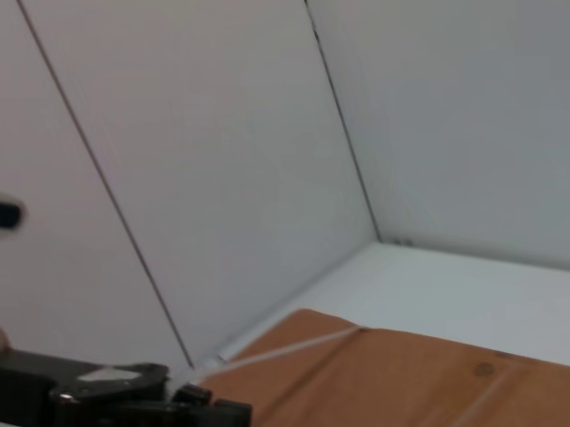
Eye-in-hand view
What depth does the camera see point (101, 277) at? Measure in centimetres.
About 72.4 centimetres
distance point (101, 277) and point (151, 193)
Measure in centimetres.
About 12.4 centimetres
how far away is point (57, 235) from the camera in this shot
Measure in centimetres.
About 68.4 centimetres
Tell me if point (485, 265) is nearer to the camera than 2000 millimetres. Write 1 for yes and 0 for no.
1
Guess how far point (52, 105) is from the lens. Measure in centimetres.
About 66.7 centimetres
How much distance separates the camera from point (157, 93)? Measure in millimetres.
About 738 millimetres
